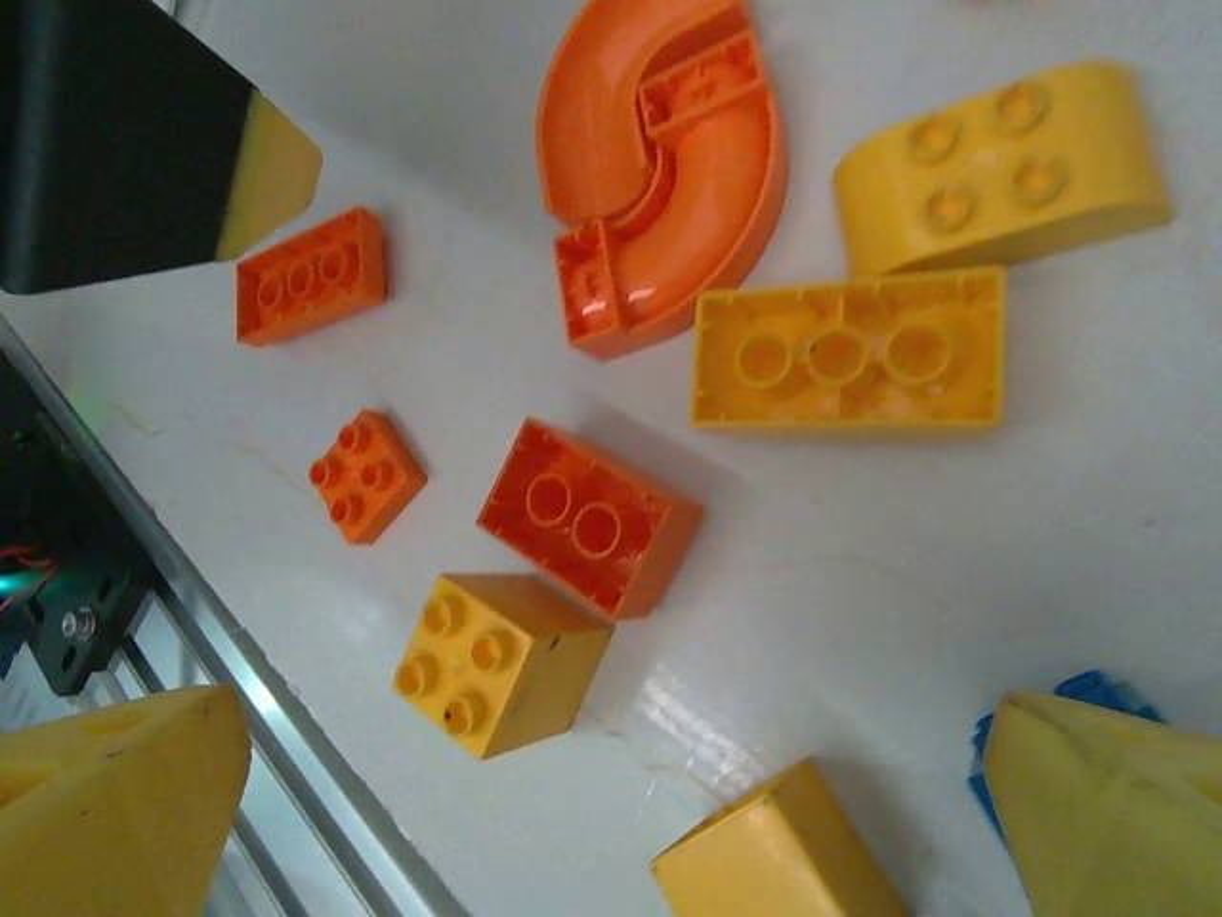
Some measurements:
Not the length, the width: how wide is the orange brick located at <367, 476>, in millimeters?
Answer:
31
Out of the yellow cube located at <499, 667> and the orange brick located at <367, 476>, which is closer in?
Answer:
yellow cube
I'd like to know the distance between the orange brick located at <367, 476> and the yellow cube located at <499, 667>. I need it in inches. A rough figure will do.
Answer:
4
